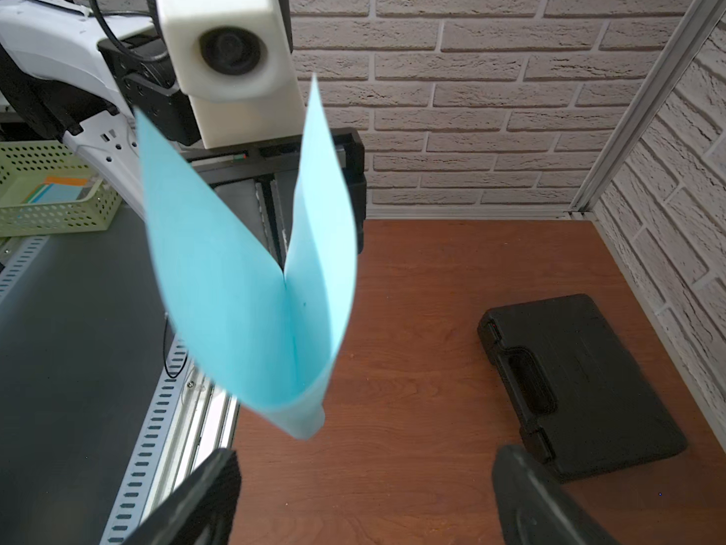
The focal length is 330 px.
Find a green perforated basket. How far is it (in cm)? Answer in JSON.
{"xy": [3, 161], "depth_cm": 77.3}
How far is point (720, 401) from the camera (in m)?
0.51
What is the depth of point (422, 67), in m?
0.60
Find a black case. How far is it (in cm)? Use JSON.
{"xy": [597, 423], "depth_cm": 43.2}
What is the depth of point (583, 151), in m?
0.73
